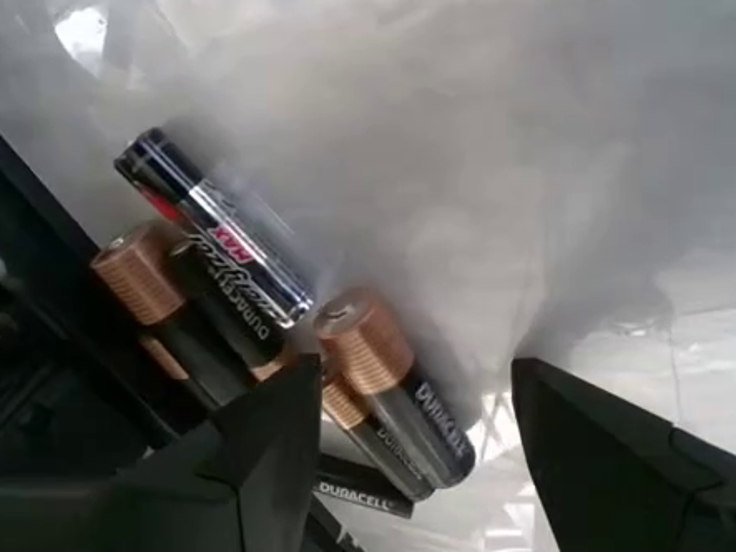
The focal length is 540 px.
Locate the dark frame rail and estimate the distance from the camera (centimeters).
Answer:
(44, 220), 11.2 centimeters

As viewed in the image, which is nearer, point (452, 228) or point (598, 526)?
point (598, 526)

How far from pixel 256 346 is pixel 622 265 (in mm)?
70

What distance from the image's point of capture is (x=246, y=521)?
61mm

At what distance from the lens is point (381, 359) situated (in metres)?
0.103

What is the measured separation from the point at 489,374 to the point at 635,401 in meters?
0.029

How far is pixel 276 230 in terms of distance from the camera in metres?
0.106

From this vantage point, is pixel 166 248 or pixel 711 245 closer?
pixel 711 245

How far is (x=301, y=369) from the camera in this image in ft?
0.312

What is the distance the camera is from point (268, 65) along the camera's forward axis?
8.5 cm

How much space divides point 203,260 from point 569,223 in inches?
2.61

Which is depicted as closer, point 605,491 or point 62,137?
point 605,491

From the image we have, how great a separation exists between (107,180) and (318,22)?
0.060 metres

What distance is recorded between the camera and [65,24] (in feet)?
0.298

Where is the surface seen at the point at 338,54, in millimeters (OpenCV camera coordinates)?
(-5, -33, 81)

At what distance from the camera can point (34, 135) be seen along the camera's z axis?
0.355 ft

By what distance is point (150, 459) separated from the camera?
0.209 ft

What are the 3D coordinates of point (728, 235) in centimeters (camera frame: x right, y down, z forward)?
(5.4, -0.6, 8.2)
